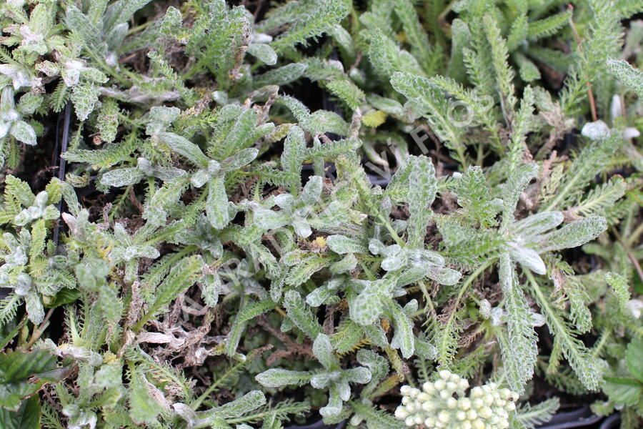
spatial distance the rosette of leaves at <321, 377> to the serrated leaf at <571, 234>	11.6 centimeters
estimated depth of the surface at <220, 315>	32.9 centimeters
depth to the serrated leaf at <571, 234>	31.0 centimeters
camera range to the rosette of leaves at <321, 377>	30.9 centimeters
